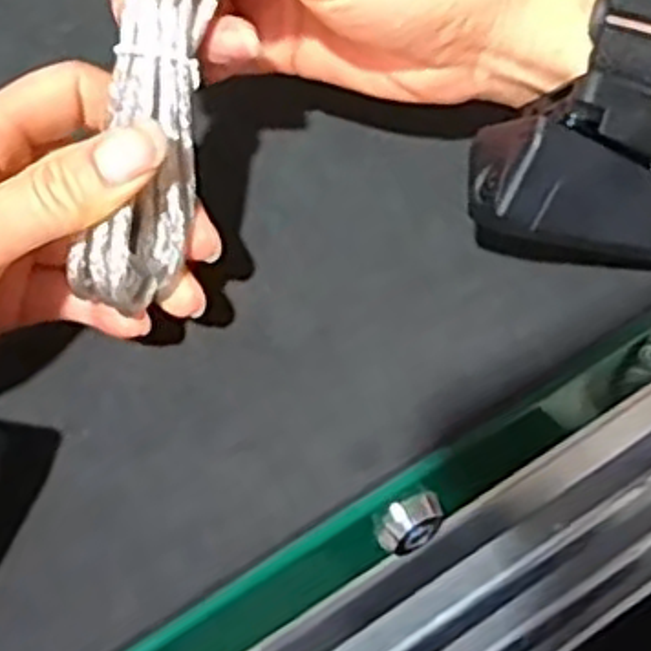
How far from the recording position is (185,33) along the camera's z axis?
0.285m

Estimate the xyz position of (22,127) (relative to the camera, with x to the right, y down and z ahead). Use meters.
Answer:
(-0.084, -0.055, 0.279)

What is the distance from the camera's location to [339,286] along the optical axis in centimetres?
34.0

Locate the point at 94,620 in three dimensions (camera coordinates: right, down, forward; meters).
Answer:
(-0.062, 0.076, 0.289)

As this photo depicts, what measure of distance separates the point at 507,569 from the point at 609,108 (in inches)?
9.18

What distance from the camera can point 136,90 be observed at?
282mm

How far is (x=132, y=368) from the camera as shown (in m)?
0.326

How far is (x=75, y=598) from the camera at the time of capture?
0.956 feet

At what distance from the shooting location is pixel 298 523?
0.990 feet

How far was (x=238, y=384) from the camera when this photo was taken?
32.0 centimetres

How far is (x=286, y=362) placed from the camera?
32.4cm

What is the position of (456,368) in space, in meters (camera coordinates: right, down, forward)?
(0.039, 0.011, 0.325)

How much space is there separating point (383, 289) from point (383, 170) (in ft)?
0.165

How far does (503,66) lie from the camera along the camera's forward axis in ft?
1.014

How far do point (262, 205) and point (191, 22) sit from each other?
0.295ft
